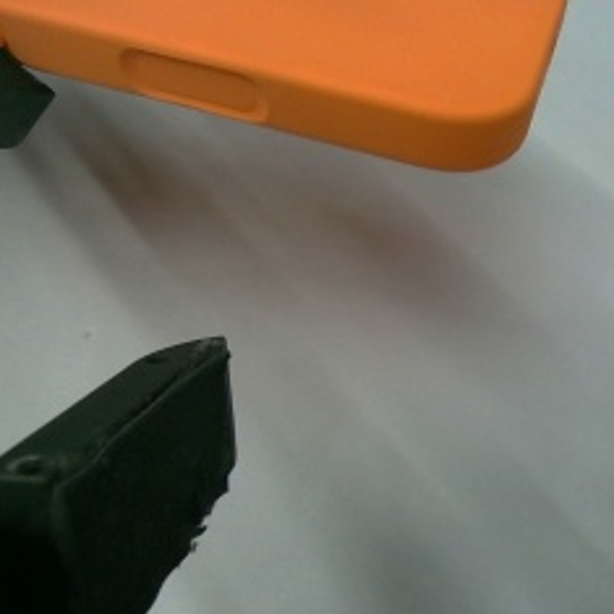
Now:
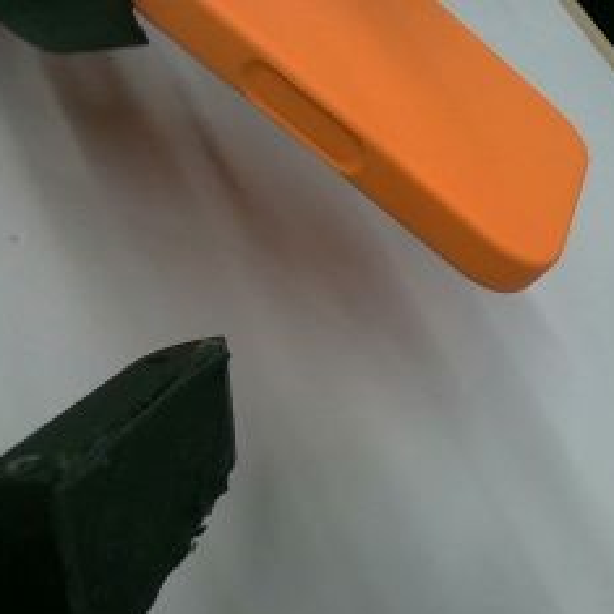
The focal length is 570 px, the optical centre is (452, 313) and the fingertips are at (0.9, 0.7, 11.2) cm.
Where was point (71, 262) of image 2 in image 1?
[142, 334]
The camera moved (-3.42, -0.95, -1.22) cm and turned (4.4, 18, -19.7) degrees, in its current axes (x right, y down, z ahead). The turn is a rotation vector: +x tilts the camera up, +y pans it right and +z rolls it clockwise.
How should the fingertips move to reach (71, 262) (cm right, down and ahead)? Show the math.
Match in image 1: (142, 334)
Lens distortion: small
Without the rotation = (142, 334) rotated by (-4.4, -18, 19.7) degrees = (-137, 218)
Shift in x = -137 - 71 = -208 px
Pixels from centre = -137 - 452 = -589 px
Depth = (focal length × move right - pixels from centre × move ahead) / shift = (570 × (-3.42) - (-589) × (-1.22)) / (-208) = (-1949.4 - 718.58) / (-208) = -2667.98 / (-208) = 12.8 cm
Right of the camera = (x - centre x) × depth / focal length = (71 - 452) × 12.8 / 570 = -8.6 cm
Down from the camera = (y - centre y) × depth / focal length = (262 - 313) × 12.8 / 570 = -1.1 cm
Offset = (right, down, depth) - fingertips = (-8.6, -1.1, 12.8) - (0.9, 0.7, 11.2) = (-9.5, -1.8, 1.6) cm
Would the fingertips close on that exact spot? no
